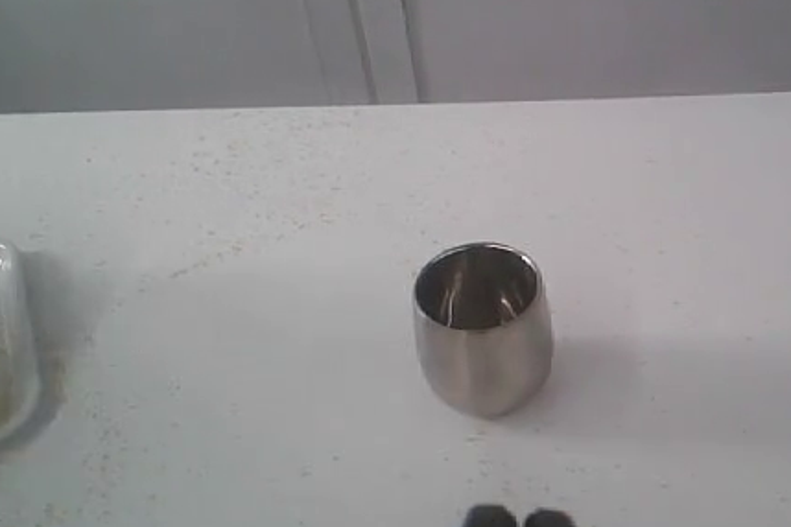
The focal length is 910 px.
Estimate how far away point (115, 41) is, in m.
1.15
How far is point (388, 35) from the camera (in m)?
1.12
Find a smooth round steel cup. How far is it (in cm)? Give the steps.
Position in the image: (482, 314)
Edges: (484, 244), (484, 415)
Span in the image = 415 − 244 = 171 px
Real span ≈ 9.2 cm
Depth = focal length × real span / span in the image = 910 × 9.2 / 171 = 49.0 cm
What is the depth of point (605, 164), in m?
0.66
